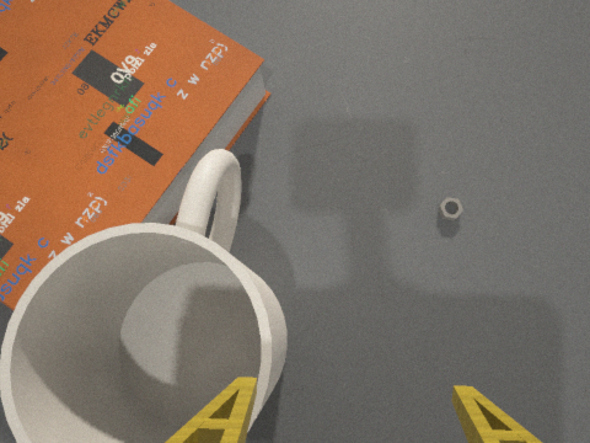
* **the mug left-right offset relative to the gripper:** 9.0 centimeters left
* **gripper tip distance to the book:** 16.0 centimeters
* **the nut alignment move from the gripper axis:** 5.4 centimeters right, 3.0 centimeters up
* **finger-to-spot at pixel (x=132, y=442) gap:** 9.4 centimeters
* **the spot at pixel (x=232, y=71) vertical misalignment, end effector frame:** 9.0 centimeters up
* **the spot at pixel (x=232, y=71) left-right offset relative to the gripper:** 4.8 centimeters left
